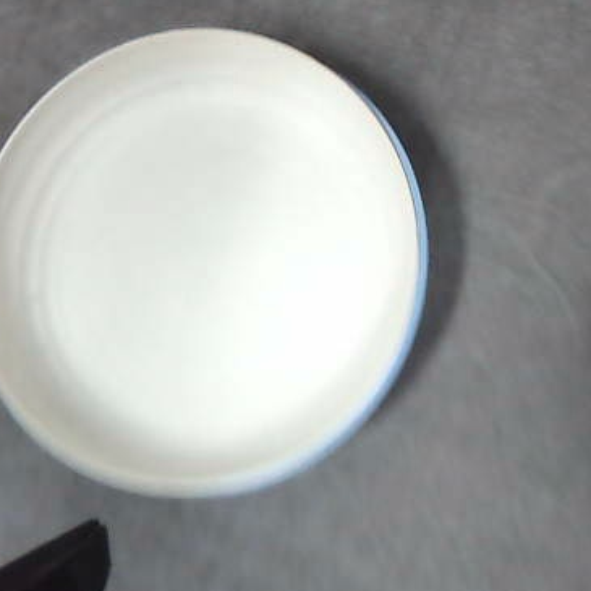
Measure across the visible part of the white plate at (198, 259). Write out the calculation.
True size ≈ 20.2 cm
Edges: (197, 29), (197, 494)
Size in pixels = 494 - 29 = 465 px
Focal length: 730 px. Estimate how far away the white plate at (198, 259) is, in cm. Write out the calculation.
Distance from the camera = focal length · true size / size in pixels = 730 · 20.2 / 465 = 31.7 cm
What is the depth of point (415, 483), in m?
0.31
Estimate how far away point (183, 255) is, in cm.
33.7
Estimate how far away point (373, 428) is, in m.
0.32
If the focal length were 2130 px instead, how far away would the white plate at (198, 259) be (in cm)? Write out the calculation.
Distance from the camera = focal length · true size / size in pixels = 2130 · 20.2 / 465 = 92.5 cm
